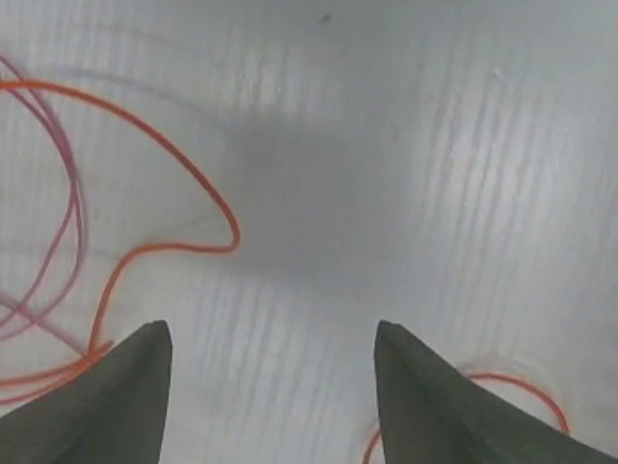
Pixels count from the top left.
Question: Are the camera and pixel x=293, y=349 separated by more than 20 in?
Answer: nope

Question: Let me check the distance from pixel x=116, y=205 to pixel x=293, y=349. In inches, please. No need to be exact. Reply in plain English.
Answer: I get 3 in.

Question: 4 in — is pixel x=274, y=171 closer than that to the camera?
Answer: nope

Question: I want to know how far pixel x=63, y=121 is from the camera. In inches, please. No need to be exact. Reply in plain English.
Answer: Its depth is about 8 in.

